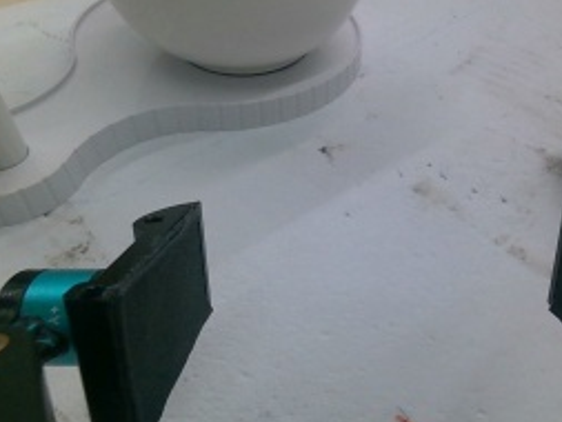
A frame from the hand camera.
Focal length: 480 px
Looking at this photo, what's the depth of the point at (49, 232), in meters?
0.207 m

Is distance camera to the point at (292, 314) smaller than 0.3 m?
Yep

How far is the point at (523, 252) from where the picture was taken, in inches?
7.7 in

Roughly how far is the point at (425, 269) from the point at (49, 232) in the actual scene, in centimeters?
15.3 cm

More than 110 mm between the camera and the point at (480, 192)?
Yep

